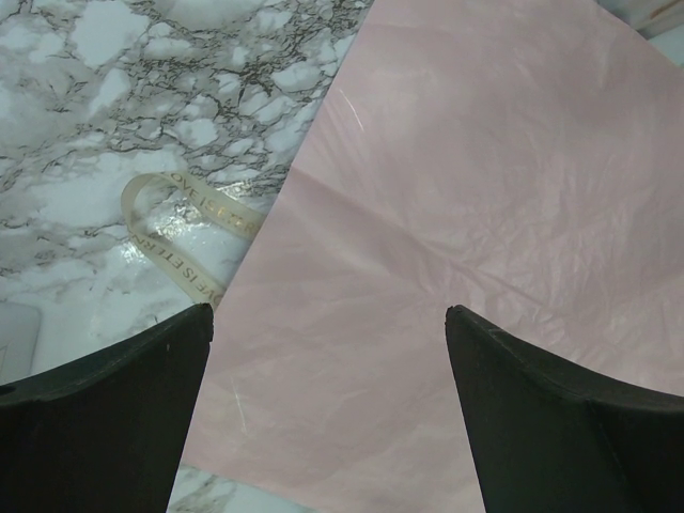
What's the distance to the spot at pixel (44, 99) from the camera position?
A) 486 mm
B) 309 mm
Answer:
B
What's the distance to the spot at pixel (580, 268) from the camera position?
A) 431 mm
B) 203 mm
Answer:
A
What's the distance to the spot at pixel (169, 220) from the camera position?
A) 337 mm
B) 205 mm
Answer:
A
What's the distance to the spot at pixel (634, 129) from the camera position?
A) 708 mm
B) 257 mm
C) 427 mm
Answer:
C
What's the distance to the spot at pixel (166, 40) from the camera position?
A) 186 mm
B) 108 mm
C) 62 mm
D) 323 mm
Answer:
D
